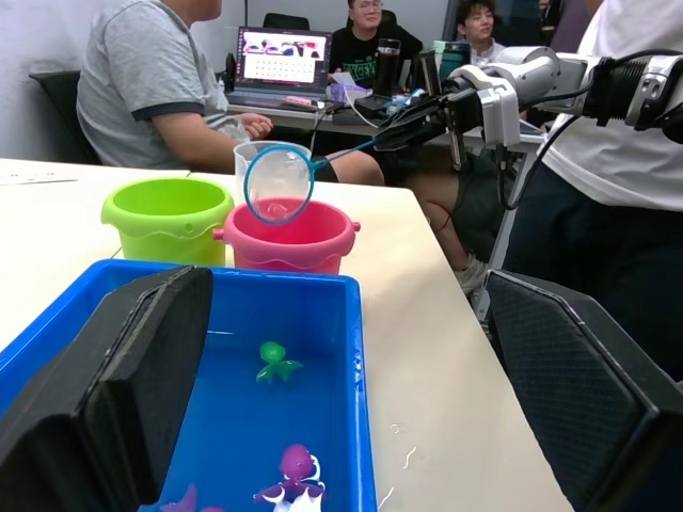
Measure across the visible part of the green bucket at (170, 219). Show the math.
Real size ≈ 10.6 cm
Edges: (101, 213), (222, 224)
Apparent size = √((222 − 101)² + (224 − 213)²) = 121 px
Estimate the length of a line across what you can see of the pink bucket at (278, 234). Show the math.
Real size ≈ 12.0 cm
Edges: (215, 231), (354, 239)
Apparent size = √((354 − 215)² + (239 − 231)²) = 139 px
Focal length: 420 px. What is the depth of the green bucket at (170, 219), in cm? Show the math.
Distance = focal length × real size ÷ apparent size = 420 × 10.6 ÷ 121 = 36.8 cm
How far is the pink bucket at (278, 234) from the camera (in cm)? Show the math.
Distance = focal length × real size ÷ apparent size = 420 × 12.0 ÷ 139 = 36.3 cm
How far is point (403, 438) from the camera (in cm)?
28.7
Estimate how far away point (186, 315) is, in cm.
7.9
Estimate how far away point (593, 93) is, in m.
0.40
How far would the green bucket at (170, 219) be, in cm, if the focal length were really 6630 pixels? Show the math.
Distance = focal length × real size ÷ apparent size = 6630 × 10.6 ÷ 121 = 580.8 cm
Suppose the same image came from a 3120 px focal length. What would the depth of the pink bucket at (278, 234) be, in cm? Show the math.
Distance = focal length × real size ÷ apparent size = 3120 × 12.0 ÷ 139 = 269.4 cm
